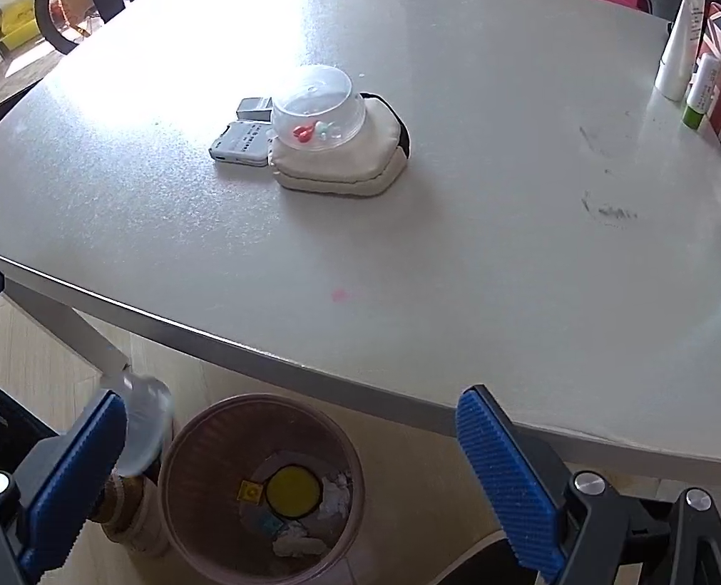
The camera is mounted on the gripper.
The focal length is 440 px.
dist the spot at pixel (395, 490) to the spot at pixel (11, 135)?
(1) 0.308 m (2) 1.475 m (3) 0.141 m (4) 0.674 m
(4)
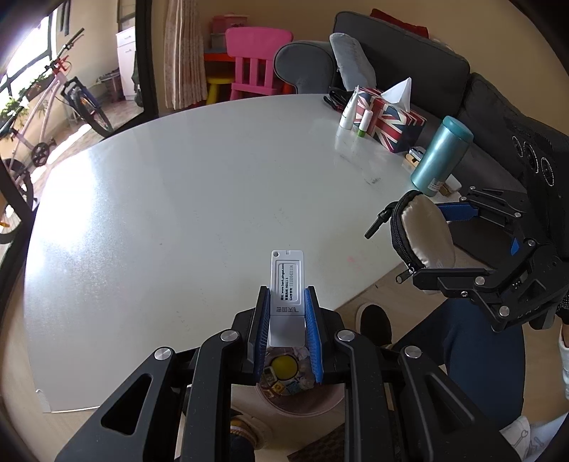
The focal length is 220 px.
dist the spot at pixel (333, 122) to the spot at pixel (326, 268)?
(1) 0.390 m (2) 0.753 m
(1)
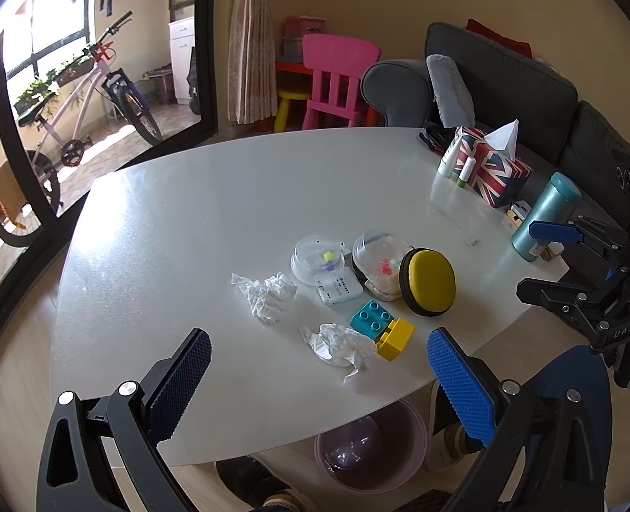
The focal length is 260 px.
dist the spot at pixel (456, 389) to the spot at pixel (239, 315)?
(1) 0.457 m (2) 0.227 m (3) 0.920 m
(2)
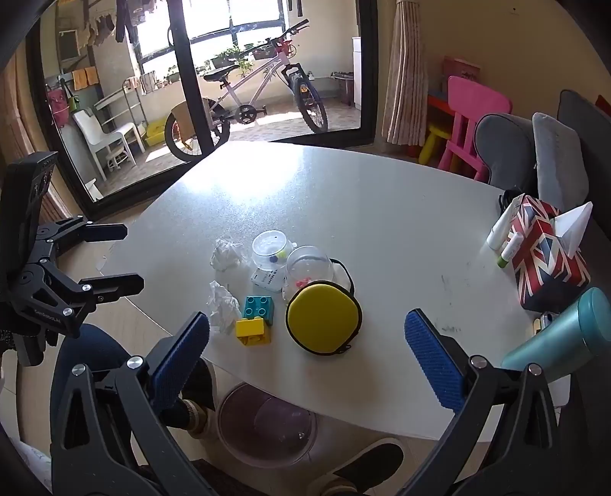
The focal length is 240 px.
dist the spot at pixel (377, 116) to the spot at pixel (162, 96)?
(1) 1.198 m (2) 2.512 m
(2)
